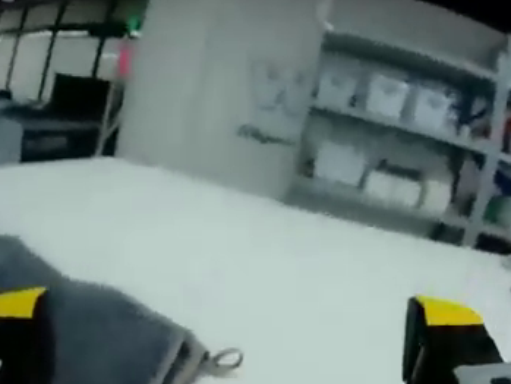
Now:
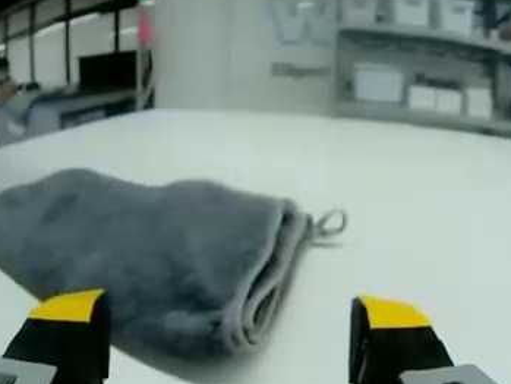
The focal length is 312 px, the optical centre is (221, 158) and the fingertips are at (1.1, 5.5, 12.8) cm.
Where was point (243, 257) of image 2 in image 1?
out of view
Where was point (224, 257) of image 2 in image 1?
[118, 380]
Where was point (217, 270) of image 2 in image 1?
out of view
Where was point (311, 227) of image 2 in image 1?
[206, 361]
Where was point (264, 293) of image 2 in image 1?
out of view
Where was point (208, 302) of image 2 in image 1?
out of view
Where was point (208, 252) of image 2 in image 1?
[105, 372]
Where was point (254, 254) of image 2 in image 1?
out of view
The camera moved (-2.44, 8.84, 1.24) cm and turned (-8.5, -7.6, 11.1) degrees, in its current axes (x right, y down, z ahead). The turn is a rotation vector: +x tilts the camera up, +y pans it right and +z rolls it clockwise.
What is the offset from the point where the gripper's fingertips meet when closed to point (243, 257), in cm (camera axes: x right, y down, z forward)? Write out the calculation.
In image 1: out of view, so can't triangulate
Estimated depth ≈ 21.2 cm
Right of the camera ≈ 1.5 cm
Down from the camera ≈ 7.0 cm
From the fingertips = (right, down, depth) - fingertips = (1.5, 7.0, 21.2) - (1.1, 5.5, 12.8) = (0.4, 1.5, 8.4) cm
Would the fingertips close on that exact spot? no
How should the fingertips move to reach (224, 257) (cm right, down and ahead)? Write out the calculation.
In image 1: (118, 380)
Lens distortion: too large to triangulate
Estimated depth ≈ 21.2 cm
Right of the camera ≈ 0.2 cm
Down from the camera ≈ 7.0 cm
From the fingertips = (right, down, depth) - fingertips = (0.2, 7.0, 21.2) - (1.1, 5.5, 12.8) = (-0.9, 1.5, 8.4) cm
Would the fingertips close on that exact spot? no
